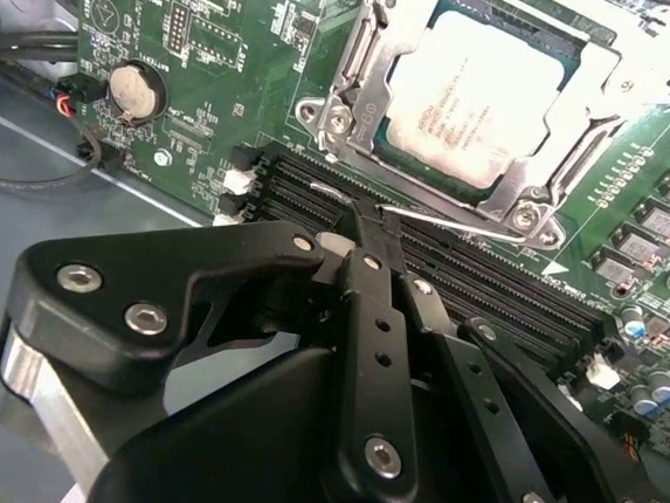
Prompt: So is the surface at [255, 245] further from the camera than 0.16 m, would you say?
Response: No.

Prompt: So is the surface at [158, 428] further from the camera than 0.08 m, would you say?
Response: No.

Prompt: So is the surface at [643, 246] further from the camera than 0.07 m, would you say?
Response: Yes.

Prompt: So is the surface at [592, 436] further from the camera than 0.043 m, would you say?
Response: Yes.

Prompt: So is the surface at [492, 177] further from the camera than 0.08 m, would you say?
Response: Yes.

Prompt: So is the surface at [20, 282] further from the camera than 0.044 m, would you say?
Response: Yes.

